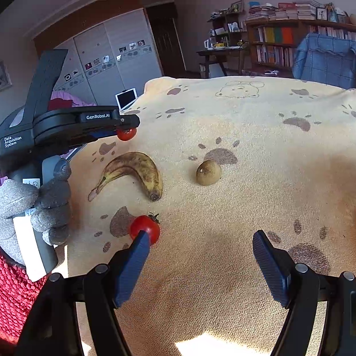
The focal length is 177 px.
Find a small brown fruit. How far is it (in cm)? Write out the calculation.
Position in the image: (208, 173)
Edges: (198, 183), (218, 163)
Apparent span = √((218 − 198)² + (183 − 163)²) = 28 px
Physical span ≈ 3.0 cm
Distance from the camera = focal length × physical span / apparent span = 177 × 3.0 / 28 = 19.0 cm
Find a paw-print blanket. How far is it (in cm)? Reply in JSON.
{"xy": [259, 138], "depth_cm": 23.2}
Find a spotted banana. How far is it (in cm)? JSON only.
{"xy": [136, 172], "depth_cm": 20.9}
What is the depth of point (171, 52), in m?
4.065
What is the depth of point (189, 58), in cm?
389.6
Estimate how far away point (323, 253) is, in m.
0.119
